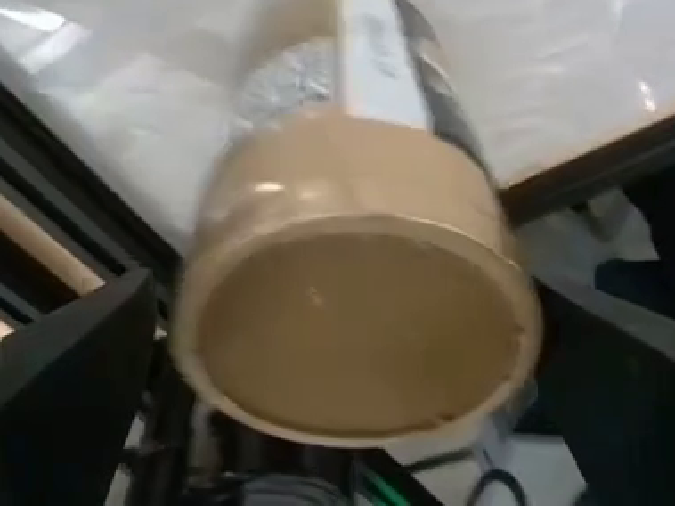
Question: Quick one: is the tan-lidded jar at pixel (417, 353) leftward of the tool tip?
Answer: No.

